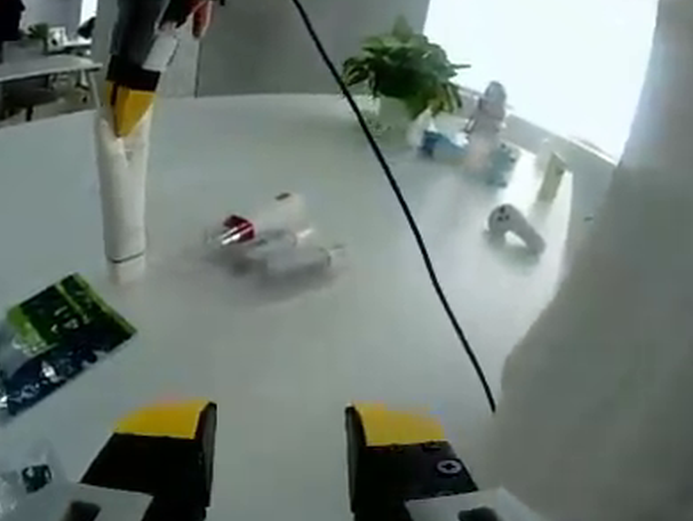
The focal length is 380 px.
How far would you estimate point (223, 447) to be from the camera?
0.794 feet

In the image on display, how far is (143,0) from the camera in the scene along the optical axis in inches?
8.26

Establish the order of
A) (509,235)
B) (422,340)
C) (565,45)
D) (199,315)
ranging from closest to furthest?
(199,315)
(422,340)
(509,235)
(565,45)

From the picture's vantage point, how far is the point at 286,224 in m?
0.483

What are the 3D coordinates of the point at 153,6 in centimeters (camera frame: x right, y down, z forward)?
(-13.8, -19.2, 20.7)

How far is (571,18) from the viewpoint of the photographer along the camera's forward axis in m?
1.595

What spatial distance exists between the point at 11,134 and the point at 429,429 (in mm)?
1030

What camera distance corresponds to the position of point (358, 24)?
2316 millimetres

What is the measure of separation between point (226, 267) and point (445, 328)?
0.261m

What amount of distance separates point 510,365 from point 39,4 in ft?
22.561

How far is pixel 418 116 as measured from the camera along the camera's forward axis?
3.297 feet

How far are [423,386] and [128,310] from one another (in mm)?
293

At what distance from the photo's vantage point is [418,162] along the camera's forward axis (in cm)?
94.4

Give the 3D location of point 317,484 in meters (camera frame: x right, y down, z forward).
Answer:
(-0.015, 0.163, 0.238)

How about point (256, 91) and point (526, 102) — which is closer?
point (526, 102)

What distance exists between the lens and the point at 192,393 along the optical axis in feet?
0.889

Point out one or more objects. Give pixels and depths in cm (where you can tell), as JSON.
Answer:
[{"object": "tall white tube", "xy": [121, 198], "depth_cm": 29.8}, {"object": "small clear packet", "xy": [20, 480]}, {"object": "green sachet", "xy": [48, 335], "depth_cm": 25.9}]

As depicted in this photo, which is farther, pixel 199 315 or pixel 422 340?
pixel 422 340
